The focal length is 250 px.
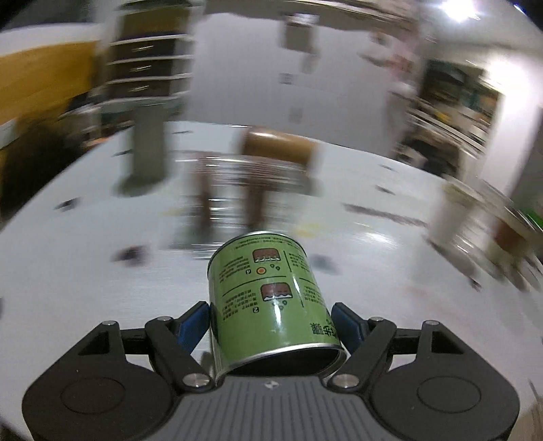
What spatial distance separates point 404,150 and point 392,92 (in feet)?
1.12

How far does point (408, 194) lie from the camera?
47.0cm

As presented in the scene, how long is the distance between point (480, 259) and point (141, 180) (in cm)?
58.1

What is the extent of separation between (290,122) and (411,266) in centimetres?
107.1

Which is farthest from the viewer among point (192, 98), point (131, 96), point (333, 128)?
point (333, 128)

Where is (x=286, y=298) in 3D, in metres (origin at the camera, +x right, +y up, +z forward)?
(0.007, -0.023, 0.114)

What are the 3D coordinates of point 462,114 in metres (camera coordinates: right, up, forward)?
(2.274, 1.582, 2.042)

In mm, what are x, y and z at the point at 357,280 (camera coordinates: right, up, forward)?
(91, -34, 254)

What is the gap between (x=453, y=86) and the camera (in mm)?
2071

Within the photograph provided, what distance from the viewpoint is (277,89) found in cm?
103.5

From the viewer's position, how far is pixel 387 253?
0.985 feet

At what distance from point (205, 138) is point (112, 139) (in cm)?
22.3

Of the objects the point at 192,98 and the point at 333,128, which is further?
the point at 333,128

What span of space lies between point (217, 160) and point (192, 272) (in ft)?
0.37

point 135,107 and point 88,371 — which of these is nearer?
point 88,371

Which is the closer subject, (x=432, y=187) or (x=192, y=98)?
(x=432, y=187)

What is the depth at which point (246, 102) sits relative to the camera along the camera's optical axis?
3.533 ft

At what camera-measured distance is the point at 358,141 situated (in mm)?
1185

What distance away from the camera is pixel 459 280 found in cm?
28.5

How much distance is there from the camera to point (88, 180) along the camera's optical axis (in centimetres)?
31.4

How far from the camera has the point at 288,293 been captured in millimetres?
116

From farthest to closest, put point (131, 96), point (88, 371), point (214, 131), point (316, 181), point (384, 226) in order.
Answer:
point (131, 96) → point (214, 131) → point (316, 181) → point (384, 226) → point (88, 371)

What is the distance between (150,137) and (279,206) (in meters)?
0.21
